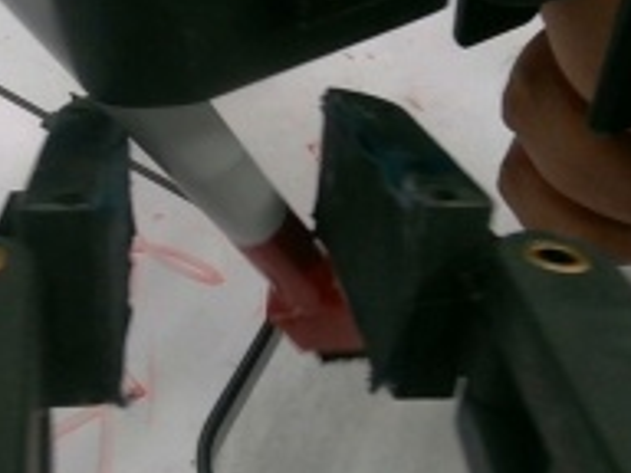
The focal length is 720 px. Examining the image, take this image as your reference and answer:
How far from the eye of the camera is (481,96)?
1.092 feet

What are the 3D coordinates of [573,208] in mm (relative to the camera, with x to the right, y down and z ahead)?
(48, -6, 147)

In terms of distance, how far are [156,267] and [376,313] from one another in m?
0.114

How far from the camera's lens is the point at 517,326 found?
7.5cm

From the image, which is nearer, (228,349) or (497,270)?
(497,270)

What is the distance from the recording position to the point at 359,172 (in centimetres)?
9.6

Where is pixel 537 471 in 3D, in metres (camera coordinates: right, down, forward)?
(0.021, 0.023, 0.077)

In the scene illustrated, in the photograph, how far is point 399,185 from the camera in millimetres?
86

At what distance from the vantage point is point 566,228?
0.490 ft

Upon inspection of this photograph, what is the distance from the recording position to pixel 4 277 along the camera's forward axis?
0.231ft

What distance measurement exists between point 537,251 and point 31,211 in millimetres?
55

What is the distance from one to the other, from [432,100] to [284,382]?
0.556 ft

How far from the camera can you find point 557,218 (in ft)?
0.492

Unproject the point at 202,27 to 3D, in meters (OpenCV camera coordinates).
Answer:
(-0.010, -0.019, 0.063)

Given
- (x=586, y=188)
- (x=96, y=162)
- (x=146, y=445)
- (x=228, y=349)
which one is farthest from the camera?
(x=228, y=349)

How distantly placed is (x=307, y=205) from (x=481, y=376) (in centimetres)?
16.1

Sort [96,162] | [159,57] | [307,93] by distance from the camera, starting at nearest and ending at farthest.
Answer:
[159,57]
[96,162]
[307,93]

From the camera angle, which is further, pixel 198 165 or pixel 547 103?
pixel 547 103

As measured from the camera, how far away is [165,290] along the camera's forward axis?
0.627 ft

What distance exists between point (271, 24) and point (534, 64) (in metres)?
0.090

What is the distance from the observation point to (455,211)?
0.082 metres

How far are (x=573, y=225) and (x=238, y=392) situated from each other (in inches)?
3.40

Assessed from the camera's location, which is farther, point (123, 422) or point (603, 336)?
point (123, 422)
